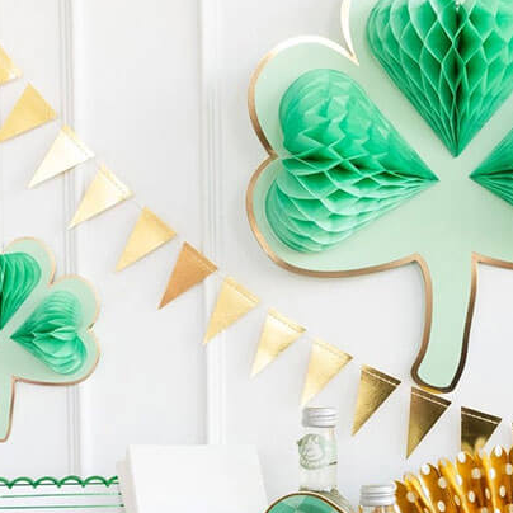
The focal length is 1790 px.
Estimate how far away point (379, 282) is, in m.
1.78
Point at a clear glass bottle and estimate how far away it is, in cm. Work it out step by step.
Location: (320, 455)
Edge pixels: (311, 405), (337, 506)
Span in pixels = sqrt((337 - 311)**2 + (506 - 405)**2) = 104 px
Real span ~ 9.3 cm
Distance from the camera = focal length * real span / span in pixels = 1790 * 9.3 / 104 = 160.1 cm
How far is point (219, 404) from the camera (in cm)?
178.9
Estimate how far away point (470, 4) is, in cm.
173.0
